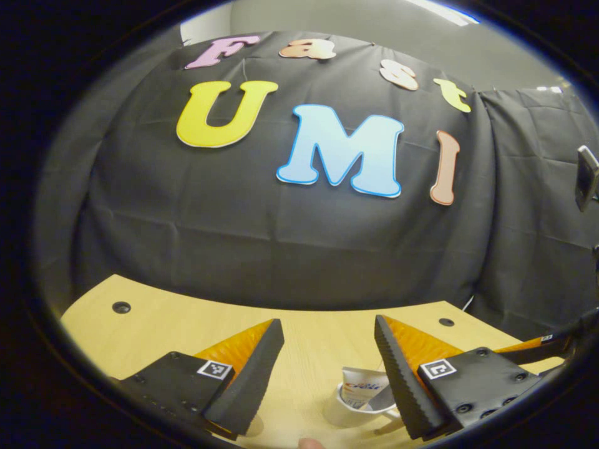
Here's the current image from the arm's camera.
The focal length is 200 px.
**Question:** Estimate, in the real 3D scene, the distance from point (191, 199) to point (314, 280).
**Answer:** around 52 cm

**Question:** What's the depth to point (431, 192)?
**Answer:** around 67 cm

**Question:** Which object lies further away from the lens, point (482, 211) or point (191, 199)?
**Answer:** point (482, 211)

